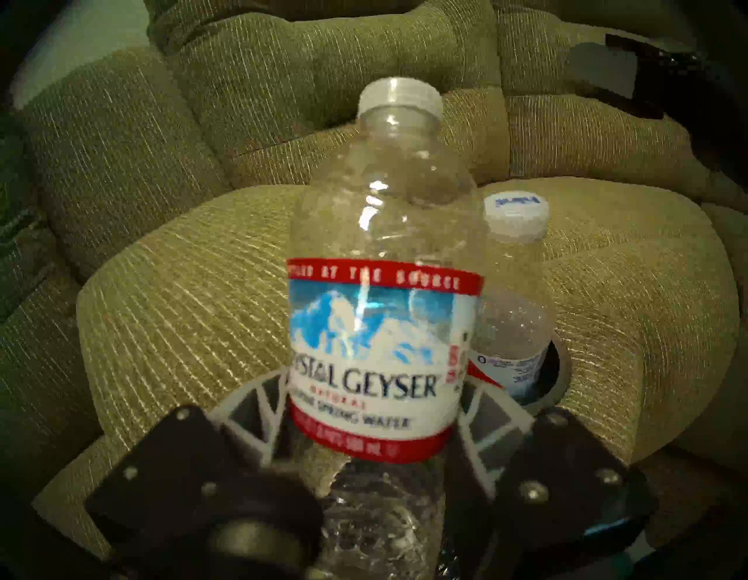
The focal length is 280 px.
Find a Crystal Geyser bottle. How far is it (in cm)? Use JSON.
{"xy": [385, 284], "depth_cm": 7.0}
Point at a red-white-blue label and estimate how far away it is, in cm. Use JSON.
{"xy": [383, 331], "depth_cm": 7.1}
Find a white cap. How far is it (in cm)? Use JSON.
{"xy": [398, 91], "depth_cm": 9.3}
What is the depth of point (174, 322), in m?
0.17
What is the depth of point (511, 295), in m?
0.16
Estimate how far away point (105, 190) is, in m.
0.35
